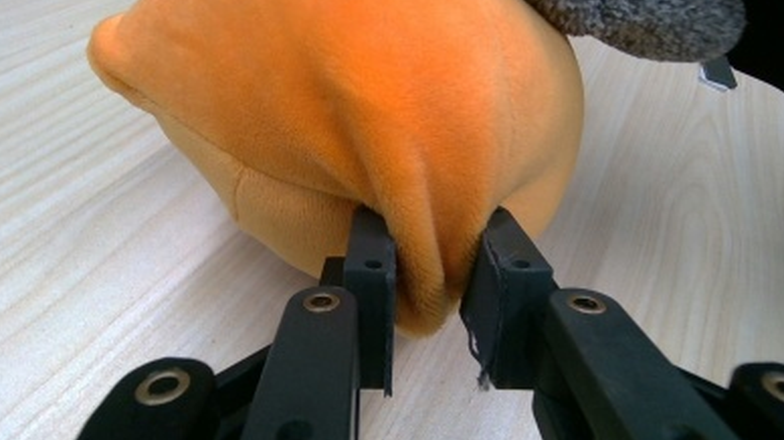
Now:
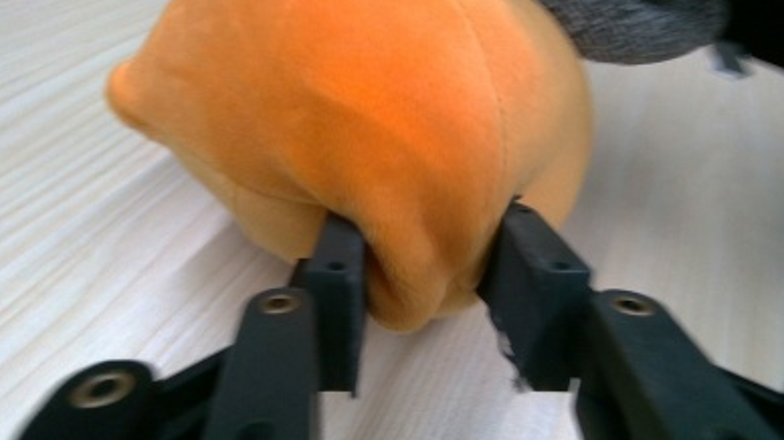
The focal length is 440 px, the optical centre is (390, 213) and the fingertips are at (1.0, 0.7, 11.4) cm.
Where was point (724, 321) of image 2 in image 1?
[690, 330]
